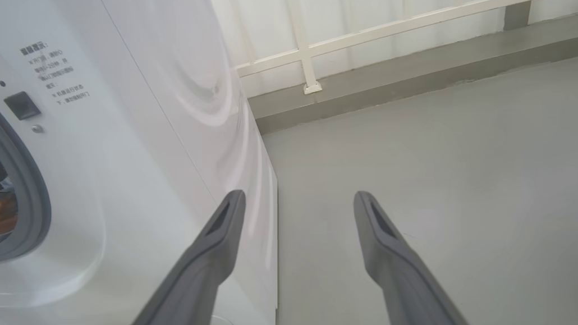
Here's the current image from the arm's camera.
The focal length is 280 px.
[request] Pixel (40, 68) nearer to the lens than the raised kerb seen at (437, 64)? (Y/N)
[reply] Y.
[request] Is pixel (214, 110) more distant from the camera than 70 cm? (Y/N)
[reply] N.
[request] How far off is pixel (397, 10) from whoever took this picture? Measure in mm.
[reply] Roughly 1088 mm.
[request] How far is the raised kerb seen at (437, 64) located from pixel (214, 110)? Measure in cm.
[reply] Roughly 97.7 cm.
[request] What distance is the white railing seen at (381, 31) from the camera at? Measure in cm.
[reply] Roughly 109.4 cm.
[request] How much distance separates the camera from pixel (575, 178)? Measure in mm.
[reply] Roughly 561 mm.
